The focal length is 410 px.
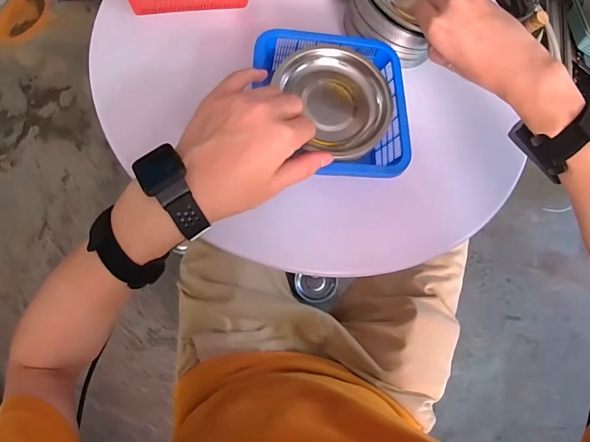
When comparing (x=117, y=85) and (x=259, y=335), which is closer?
(x=117, y=85)

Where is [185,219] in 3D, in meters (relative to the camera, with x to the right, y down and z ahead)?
(-0.075, 0.000, 0.271)

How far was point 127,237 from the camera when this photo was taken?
0.27 meters

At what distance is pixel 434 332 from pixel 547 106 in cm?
36.4

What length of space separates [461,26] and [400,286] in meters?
0.40

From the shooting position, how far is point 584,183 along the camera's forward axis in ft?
0.85

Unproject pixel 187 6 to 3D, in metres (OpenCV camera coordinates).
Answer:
(-0.127, -0.241, 0.405)

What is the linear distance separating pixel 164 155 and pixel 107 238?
7.6 centimetres

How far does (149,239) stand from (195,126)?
0.293ft

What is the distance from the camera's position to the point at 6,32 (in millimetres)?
1104

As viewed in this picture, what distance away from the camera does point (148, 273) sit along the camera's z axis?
0.974 feet

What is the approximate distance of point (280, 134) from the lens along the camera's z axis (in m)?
0.28

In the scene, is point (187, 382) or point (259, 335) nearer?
point (187, 382)

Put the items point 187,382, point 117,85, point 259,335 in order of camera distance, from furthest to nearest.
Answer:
point 259,335 > point 187,382 > point 117,85

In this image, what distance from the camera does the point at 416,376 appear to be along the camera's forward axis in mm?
516

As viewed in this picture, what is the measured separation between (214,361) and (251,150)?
35.6 centimetres

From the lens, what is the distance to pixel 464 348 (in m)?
1.08

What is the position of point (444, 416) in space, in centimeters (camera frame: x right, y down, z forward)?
(42.1, 58.8, 102.9)

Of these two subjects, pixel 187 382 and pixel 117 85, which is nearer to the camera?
pixel 117 85

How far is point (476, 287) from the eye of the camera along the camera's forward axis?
1.13 m

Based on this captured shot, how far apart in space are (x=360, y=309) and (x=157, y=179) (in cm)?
43.4

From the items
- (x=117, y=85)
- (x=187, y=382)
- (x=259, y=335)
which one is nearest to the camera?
(x=117, y=85)

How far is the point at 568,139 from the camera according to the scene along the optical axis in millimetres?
255
